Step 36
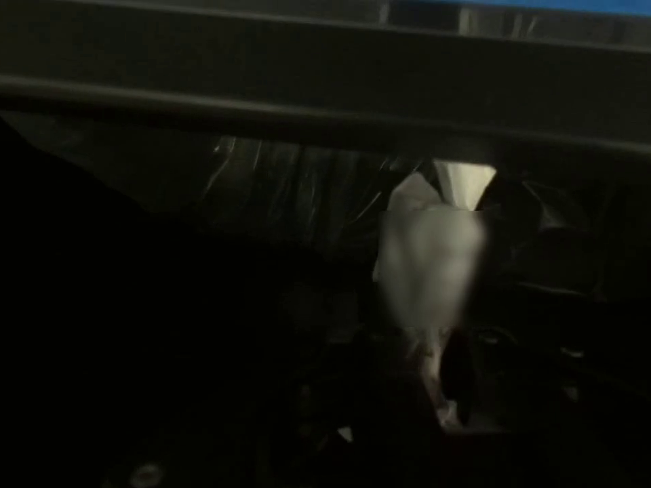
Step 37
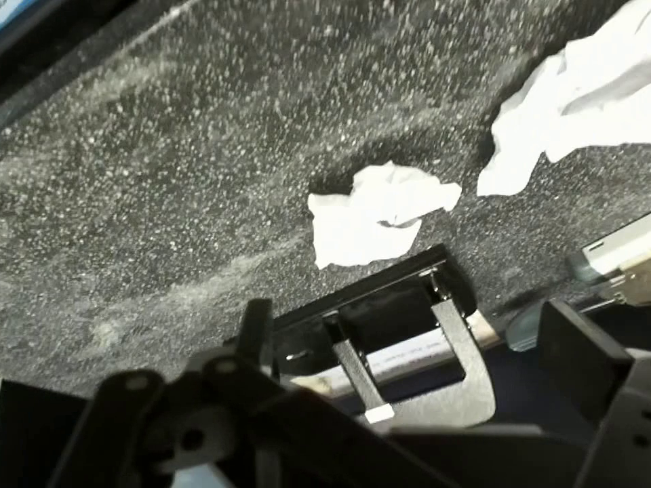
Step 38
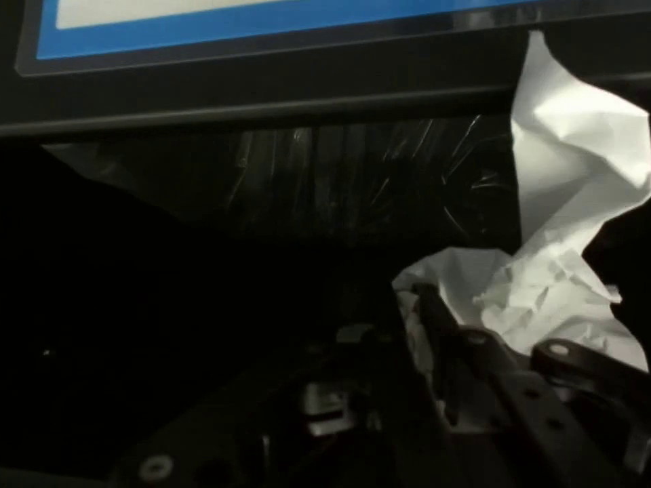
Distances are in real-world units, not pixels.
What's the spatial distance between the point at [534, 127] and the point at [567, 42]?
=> Estimated: 0.029 metres.
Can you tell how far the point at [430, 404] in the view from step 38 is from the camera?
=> Maybe 0.091 metres.
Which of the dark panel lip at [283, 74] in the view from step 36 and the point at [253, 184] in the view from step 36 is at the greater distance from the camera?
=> the point at [253, 184] in the view from step 36
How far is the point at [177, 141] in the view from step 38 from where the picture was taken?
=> I'd say 0.349 metres.
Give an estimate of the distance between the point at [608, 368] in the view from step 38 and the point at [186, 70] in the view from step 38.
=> 0.148 metres
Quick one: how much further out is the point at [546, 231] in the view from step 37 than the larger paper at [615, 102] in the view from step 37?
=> About 0.186 metres further away.
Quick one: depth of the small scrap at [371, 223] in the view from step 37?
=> 0.341 metres.
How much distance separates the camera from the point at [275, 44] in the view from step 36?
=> The camera is 0.097 metres from the point at [275, 44] in the view from step 36.
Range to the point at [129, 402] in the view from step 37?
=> The depth is 0.094 metres.
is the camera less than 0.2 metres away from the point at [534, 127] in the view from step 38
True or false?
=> True.
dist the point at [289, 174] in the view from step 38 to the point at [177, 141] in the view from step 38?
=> roughly 0.192 metres
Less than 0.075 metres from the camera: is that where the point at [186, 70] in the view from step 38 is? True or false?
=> False.
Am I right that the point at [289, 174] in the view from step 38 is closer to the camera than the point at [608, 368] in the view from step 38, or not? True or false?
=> False.
